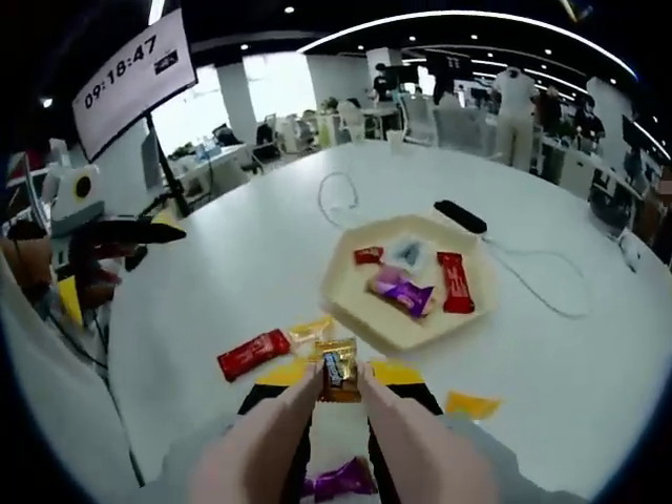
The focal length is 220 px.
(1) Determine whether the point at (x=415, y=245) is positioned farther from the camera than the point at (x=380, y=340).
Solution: Yes
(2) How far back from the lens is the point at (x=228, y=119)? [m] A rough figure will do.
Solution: 3.55
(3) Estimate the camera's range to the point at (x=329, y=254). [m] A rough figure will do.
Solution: 0.34
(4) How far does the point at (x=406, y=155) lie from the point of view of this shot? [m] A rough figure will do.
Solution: 0.70
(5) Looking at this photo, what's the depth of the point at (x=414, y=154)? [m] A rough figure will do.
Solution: 0.70
